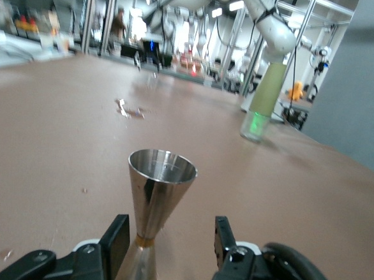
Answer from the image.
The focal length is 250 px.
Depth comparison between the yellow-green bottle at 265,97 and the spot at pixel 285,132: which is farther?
The spot at pixel 285,132
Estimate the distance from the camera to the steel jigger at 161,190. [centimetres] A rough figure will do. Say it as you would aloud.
Fifteen centimetres
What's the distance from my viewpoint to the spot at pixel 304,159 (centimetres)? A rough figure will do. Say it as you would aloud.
Seventy-one centimetres
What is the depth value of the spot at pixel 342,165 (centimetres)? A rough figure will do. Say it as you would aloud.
Seventy-six centimetres
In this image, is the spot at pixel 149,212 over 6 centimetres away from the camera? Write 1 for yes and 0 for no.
1
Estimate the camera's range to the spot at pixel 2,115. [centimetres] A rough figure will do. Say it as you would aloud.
Forty-five centimetres
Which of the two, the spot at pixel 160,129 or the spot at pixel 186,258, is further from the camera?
The spot at pixel 160,129
